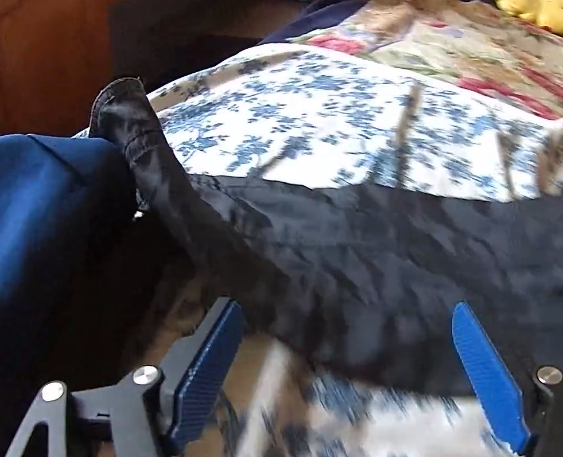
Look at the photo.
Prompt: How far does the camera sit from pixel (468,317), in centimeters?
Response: It's 9.2 cm away.

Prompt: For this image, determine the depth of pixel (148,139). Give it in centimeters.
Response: Close to 15.0 cm.

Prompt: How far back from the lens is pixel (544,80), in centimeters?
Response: About 61.0 cm from the camera.

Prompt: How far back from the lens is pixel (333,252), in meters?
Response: Roughly 0.217 m.

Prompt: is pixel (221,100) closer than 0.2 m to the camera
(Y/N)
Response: N.

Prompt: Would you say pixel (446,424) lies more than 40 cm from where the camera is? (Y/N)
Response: N.

